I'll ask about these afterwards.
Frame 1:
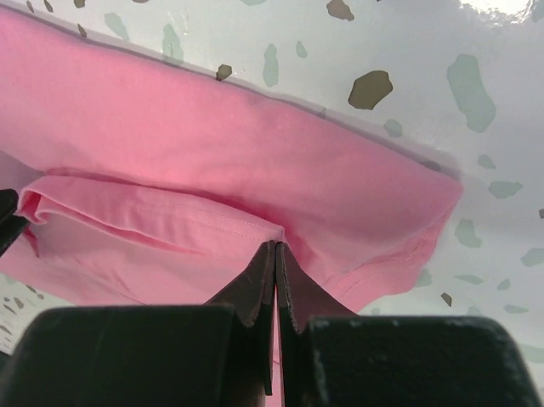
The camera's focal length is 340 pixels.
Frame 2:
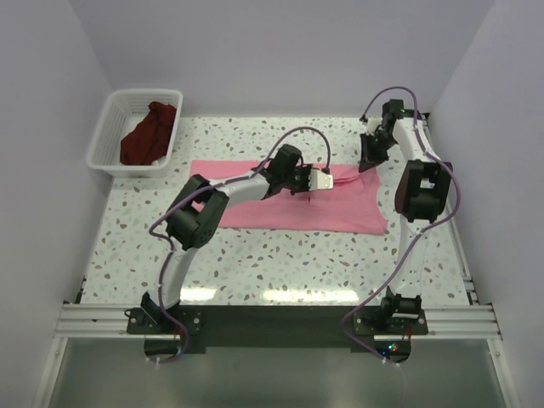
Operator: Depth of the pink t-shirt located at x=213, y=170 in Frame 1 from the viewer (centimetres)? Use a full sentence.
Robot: The image puts the pink t-shirt located at x=213, y=170 in Frame 1 at a depth of 17.8 cm.
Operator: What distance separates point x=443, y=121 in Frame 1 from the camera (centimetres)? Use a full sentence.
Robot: The camera sees point x=443, y=121 in Frame 1 at a depth of 13.8 cm.
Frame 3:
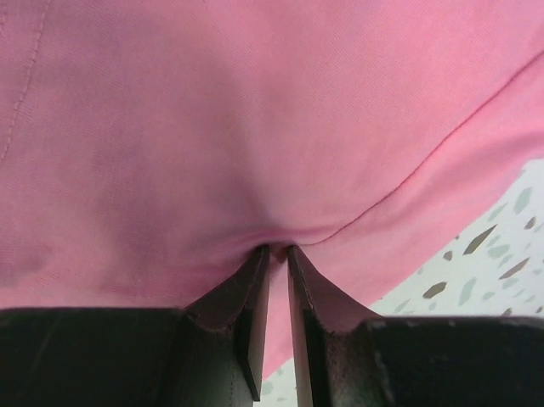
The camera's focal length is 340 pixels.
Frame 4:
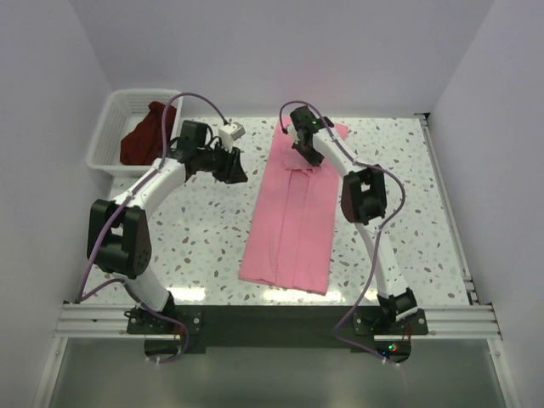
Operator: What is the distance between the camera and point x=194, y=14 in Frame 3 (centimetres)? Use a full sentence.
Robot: The distance between the camera and point x=194, y=14 in Frame 3 comes out to 9.2 cm.
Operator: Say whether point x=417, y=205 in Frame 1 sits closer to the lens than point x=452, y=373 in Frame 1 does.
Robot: nope
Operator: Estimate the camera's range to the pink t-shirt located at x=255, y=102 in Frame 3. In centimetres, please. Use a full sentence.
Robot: The camera is separated from the pink t-shirt located at x=255, y=102 in Frame 3 by 11.5 cm.
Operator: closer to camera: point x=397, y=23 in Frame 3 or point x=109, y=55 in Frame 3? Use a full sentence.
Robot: Of point x=397, y=23 in Frame 3 and point x=109, y=55 in Frame 3, the shallower in depth is point x=109, y=55 in Frame 3.
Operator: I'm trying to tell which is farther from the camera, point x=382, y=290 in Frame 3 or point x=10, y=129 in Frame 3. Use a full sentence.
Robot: For point x=382, y=290 in Frame 3 versus point x=10, y=129 in Frame 3, the deeper object is point x=382, y=290 in Frame 3.
